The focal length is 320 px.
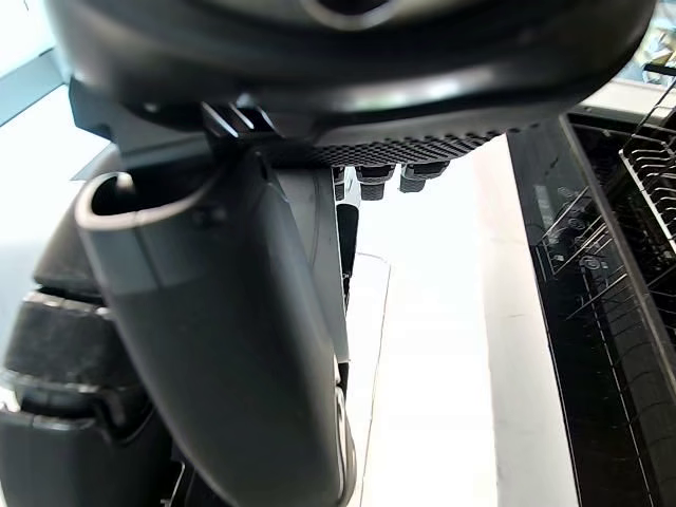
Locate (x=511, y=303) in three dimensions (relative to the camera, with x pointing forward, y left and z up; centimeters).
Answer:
(23.9, -12.6, -3.4)

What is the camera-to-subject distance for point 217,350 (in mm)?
51

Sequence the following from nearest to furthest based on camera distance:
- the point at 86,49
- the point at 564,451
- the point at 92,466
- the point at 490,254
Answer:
the point at 86,49
the point at 92,466
the point at 564,451
the point at 490,254

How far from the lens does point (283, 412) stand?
60 millimetres

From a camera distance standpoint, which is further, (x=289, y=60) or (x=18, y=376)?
(x=18, y=376)

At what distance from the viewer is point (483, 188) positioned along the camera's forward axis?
1.055 ft

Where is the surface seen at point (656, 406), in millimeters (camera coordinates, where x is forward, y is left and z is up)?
(239, -240, -114)

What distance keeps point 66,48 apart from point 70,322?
60 millimetres

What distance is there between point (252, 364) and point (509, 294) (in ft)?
0.780

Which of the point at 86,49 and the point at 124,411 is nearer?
the point at 86,49

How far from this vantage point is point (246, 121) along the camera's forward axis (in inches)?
2.09

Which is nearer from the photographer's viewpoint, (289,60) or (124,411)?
(289,60)

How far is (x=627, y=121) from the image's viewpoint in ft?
1.698

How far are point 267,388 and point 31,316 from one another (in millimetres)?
62

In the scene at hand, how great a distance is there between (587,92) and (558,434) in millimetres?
208

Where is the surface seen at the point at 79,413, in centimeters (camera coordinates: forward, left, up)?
(6.8, 5.7, -3.4)

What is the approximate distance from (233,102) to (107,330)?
0.061 m

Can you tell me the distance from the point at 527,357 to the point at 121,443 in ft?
0.739

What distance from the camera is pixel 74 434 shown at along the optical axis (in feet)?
0.211

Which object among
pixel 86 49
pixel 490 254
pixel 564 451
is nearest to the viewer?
pixel 86 49

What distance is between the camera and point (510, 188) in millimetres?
317

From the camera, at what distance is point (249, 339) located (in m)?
0.053

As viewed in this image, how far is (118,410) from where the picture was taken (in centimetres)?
7.1
